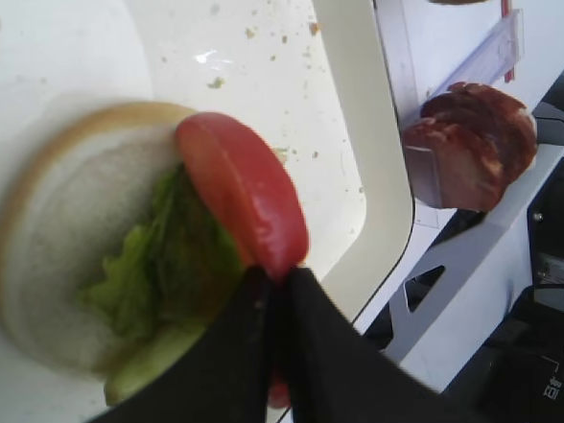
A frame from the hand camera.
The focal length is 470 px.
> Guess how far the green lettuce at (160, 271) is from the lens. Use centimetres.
I'd say 13.3 cm.
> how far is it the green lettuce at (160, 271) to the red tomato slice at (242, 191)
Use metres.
My estimate is 0.039 m.
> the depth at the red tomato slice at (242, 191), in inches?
The red tomato slice at (242, 191) sits about 4.4 in away.
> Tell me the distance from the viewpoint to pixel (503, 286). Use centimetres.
Pixel (503, 286) sits about 42.2 cm away.
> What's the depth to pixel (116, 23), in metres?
Somewhere near 0.139 m.
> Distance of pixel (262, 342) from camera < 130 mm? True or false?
true
